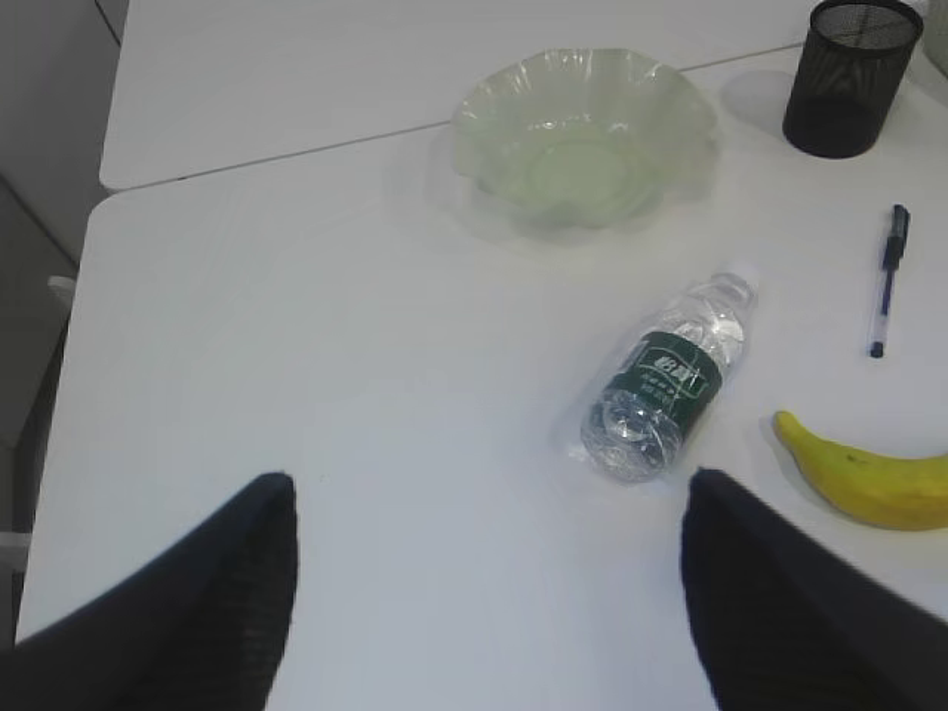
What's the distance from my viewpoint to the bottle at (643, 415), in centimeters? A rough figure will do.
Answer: approximately 44 cm
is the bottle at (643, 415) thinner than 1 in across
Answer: no
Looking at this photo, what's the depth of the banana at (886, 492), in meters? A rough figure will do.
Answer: approximately 0.42 m
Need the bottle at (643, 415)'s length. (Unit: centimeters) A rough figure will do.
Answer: approximately 18 cm
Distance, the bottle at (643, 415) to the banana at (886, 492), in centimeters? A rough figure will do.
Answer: approximately 14 cm
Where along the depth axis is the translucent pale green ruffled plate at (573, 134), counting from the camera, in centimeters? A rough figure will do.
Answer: approximately 68 cm
